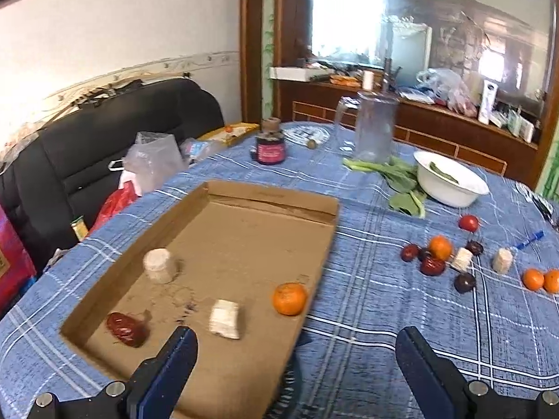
Operator: need width of the dark jar
Robot: 0.056 m
Operator: will need to grip the tangerine, how wide is it
Robot: 0.033 m
Operator: Which of the red date and the cardboard tray is at the greater distance from the camera?
Robot: the cardboard tray
Operator: The black sofa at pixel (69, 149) vs the tangerine, which is nearer the lens?
Robot: the tangerine
Operator: For this image, determine the depth of the dark jar.
Robot: 0.519 m
